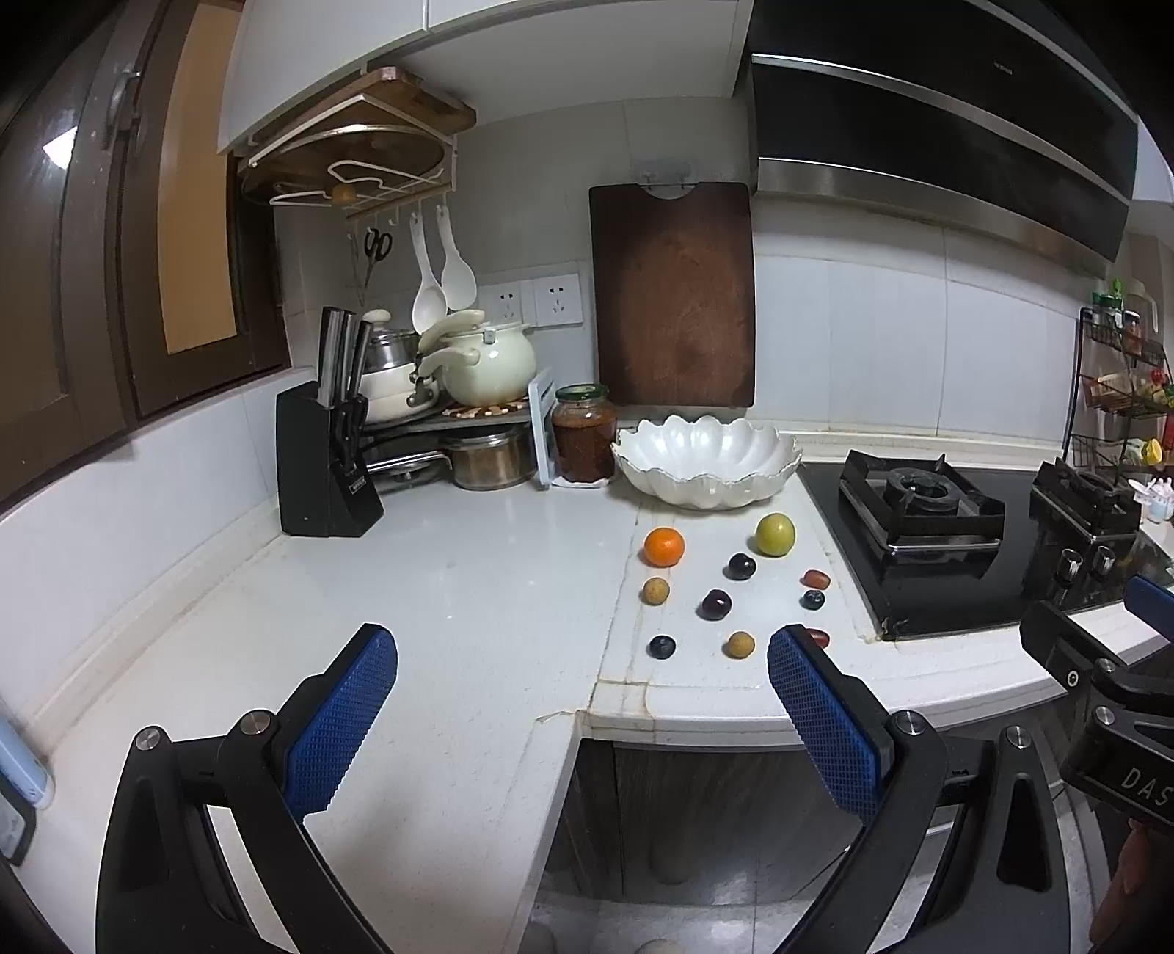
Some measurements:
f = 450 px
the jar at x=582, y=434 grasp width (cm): 9.4
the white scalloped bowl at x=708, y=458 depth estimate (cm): 74.0
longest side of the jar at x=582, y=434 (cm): 15.8
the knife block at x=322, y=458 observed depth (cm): 55.1
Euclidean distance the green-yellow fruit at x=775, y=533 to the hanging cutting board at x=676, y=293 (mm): 430
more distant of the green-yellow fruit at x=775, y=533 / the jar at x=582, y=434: jar
